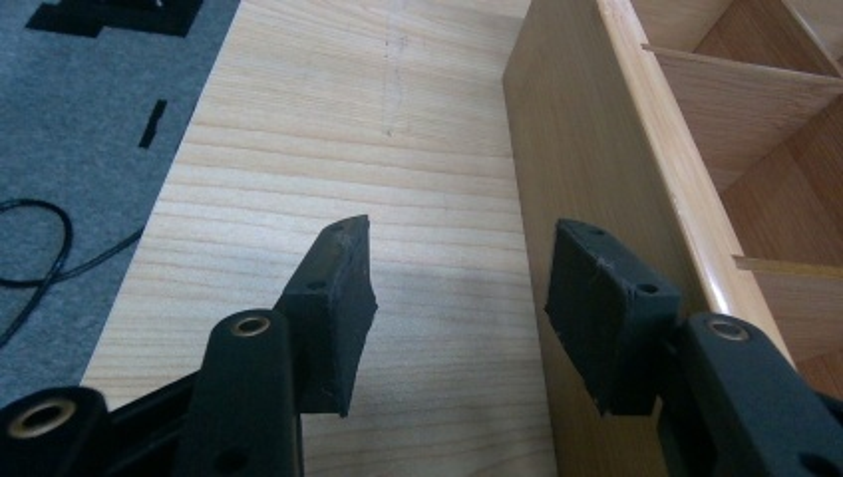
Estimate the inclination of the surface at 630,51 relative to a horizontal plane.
approx. 3°
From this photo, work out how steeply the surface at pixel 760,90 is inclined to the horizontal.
approx. 88°
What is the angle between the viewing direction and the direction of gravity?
approx. 33°
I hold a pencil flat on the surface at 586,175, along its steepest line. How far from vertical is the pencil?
approx. 0°
